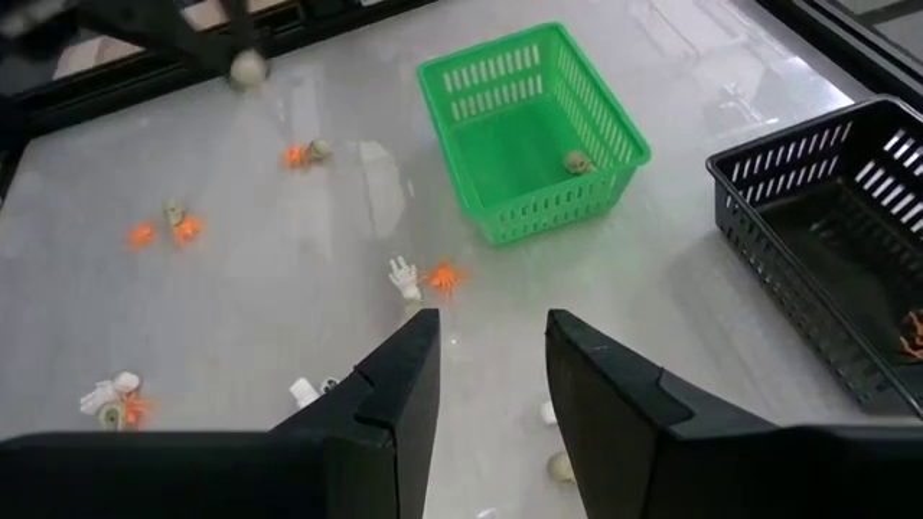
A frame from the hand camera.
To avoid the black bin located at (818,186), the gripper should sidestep left.
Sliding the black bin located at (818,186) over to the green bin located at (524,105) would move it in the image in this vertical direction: up.
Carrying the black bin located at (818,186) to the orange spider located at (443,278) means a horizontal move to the left in the frame.
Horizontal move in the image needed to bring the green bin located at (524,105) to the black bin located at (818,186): right.
